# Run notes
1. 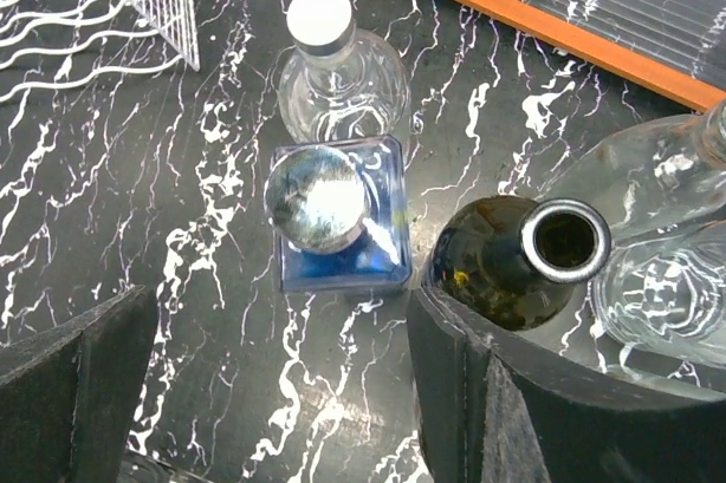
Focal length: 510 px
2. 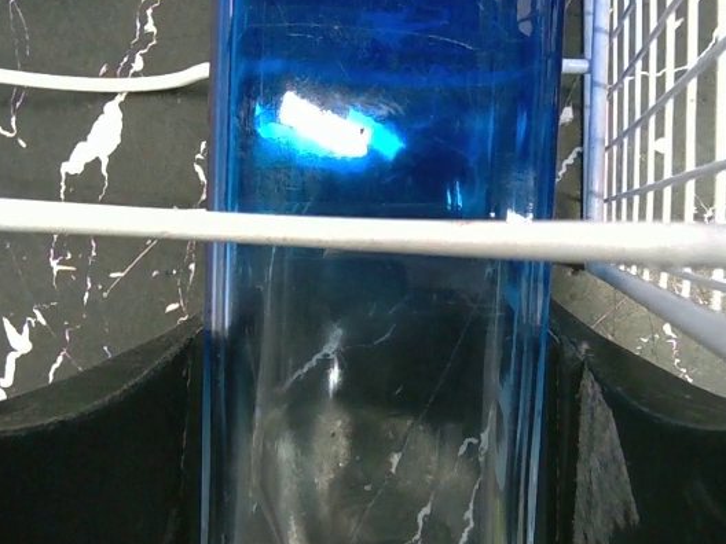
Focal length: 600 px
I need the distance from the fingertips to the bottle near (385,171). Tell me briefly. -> It measures 2.3 in.
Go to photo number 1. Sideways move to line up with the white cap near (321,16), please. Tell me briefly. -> For the white cap near (321,16): 0.6 in right.
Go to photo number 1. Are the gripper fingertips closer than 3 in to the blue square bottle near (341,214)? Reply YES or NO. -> YES
